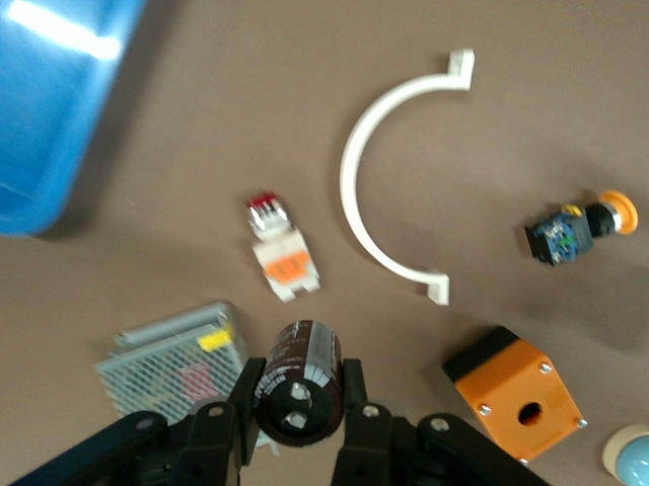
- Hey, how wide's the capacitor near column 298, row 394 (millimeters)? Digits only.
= 28
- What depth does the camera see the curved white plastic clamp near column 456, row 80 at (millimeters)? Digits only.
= 287
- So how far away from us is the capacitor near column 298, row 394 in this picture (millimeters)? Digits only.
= 131
